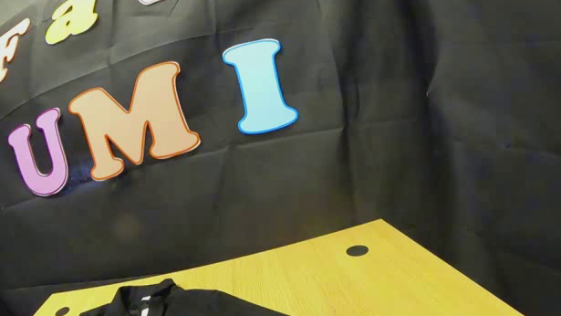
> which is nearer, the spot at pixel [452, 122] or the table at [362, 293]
table at [362, 293]
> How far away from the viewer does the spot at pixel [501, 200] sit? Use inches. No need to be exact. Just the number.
27
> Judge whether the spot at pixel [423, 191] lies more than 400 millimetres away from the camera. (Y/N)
Y
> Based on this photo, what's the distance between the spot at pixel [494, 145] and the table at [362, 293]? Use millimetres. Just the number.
614
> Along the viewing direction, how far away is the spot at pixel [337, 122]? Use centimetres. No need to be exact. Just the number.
85
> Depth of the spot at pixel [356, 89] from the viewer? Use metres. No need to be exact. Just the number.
0.85
